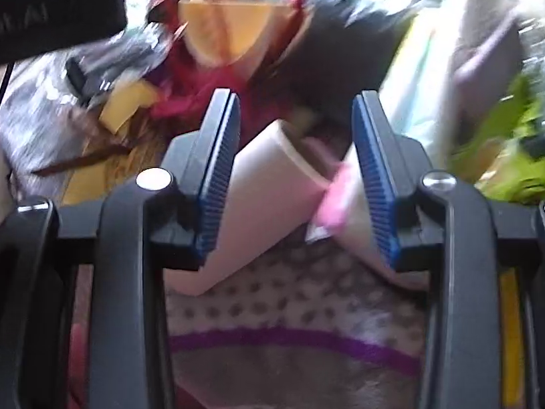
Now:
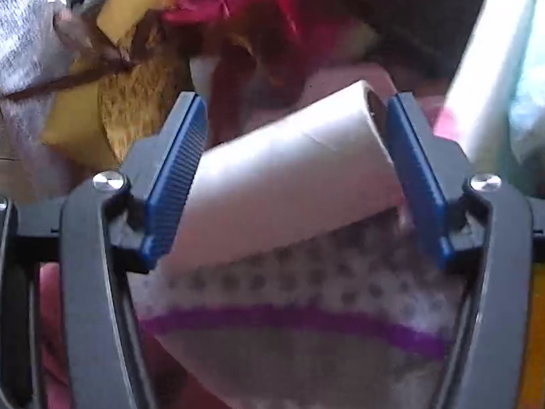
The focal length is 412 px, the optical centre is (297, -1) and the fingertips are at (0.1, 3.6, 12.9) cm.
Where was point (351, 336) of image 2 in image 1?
[313, 350]
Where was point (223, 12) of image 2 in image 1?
[192, 107]
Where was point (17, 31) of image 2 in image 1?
[31, 127]
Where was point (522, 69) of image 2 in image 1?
[405, 129]
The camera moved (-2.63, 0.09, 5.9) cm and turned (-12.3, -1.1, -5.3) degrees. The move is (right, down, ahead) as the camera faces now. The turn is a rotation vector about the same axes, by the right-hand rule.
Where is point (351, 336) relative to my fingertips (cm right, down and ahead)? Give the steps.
Match in image 1: (313, 350)
Lens distortion: too large to triangulate
Depth ≈ 12.6 cm
Right of the camera ≈ 2.2 cm
Down from the camera ≈ 13.9 cm
From the fingertips = (right, down, depth) - fingertips = (2.2, 13.9, 12.6) - (0.1, 3.6, 12.9) = (2.1, 10.3, -0.3) cm
Would closing now pinch that exact spot? no
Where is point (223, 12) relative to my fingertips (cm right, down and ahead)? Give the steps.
Match in image 1: (192, 107)
Lens distortion: too large to triangulate
Depth ≈ 17.6 cm
Right of the camera = (x - centre x) × depth / focal length = (223 - 297) × 17.6 / 412 = -3.2 cm
Down from the camera = (y - centre y) × depth / focal length = (12 - (-1)) × 17.6 / 412 = 0.6 cm
From the fingertips = (right, down, depth) - fingertips = (-3.2, 0.6, 17.6) - (0.1, 3.6, 12.9) = (-3.3, -3.0, 4.7) cm
Would closing now pinch that exact spot? no
